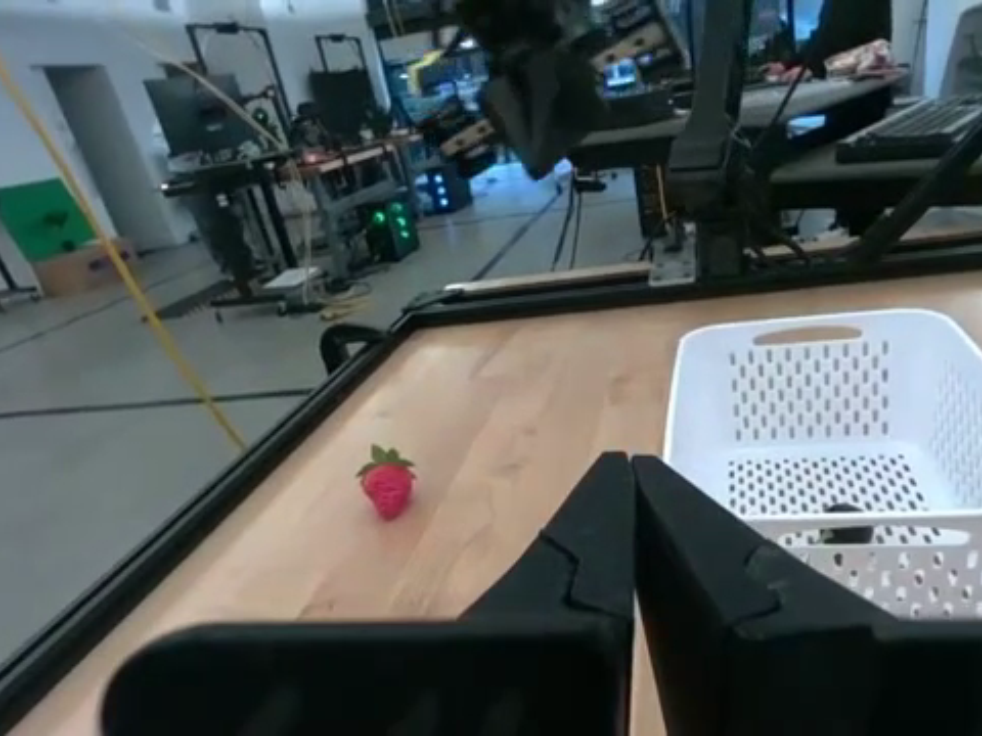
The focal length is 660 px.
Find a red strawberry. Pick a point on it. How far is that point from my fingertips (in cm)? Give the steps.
Where the fingertips would meet: at (637, 490), depth ≈ 11.0 cm
Red strawberry: at (387, 477), depth ≈ 41.6 cm
Forward = object depth - fingertip depth = 41.6 - 11.0 = 30.6 cm
Right of the fingertips ≈ -12.9 cm
Down from the fingertips ≈ 4.6 cm
Distance = √(forward² + right² + down²) = √(30.6² + (-12.9)² + 4.6²) = 33.5 cm
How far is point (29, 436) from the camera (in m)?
2.753
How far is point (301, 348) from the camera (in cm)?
319.7
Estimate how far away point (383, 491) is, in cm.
41.3
